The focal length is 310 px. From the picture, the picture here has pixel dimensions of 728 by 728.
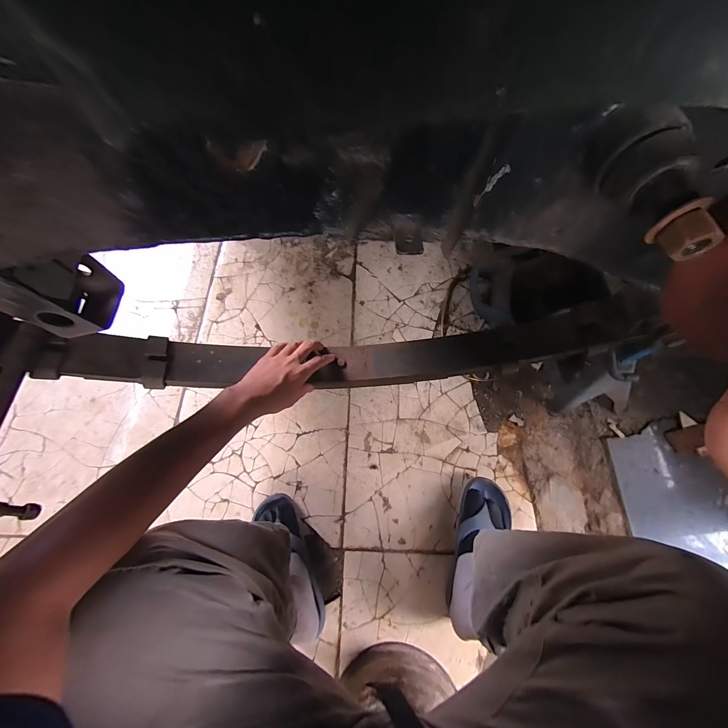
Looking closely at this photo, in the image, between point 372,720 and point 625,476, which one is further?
point 625,476

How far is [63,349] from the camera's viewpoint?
15.22 inches

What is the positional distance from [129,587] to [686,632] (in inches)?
15.45

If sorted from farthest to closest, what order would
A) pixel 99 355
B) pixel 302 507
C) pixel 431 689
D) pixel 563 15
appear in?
pixel 302 507, pixel 431 689, pixel 99 355, pixel 563 15

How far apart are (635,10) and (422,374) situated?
0.457m

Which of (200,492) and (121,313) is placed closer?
(200,492)

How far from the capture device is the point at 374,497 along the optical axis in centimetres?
66.6

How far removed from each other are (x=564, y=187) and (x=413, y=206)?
0.099m

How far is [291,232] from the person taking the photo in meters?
0.218

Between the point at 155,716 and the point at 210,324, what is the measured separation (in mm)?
756

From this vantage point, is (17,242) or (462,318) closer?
(17,242)

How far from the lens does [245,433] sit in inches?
28.72

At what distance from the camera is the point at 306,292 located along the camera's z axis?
0.871m

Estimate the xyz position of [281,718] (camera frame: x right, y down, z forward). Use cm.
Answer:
(-7.2, 31.0, 27.2)

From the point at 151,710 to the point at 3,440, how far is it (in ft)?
2.687

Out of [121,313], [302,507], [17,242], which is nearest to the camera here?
[17,242]

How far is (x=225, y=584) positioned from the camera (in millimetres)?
279

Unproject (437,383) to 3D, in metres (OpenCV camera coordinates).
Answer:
(0.184, 0.048, 0.775)

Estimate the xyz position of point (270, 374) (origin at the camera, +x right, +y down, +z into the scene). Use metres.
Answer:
(-0.128, 0.014, 0.423)

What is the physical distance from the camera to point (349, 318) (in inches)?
33.24

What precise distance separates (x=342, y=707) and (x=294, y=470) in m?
0.401

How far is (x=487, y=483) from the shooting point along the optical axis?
26.15 inches

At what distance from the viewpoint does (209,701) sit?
23.4 centimetres
